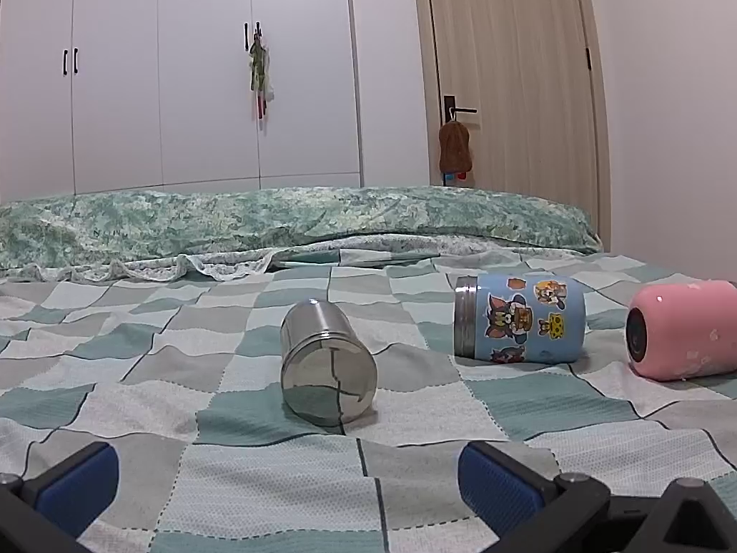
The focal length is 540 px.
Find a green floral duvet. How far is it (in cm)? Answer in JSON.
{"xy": [256, 227], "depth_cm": 113.5}
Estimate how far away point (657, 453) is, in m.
0.240
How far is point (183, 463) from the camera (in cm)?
28.2
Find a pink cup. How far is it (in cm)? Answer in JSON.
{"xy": [692, 330], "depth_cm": 33.8}
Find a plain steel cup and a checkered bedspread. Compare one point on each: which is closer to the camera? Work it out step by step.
Plain steel cup: pixel (327, 360), depth ≈ 34.9 cm
Checkered bedspread: pixel (221, 481), depth ≈ 26.6 cm
Compare the depths: 26.6 < 34.9
Closer: checkered bedspread
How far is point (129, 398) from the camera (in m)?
0.391
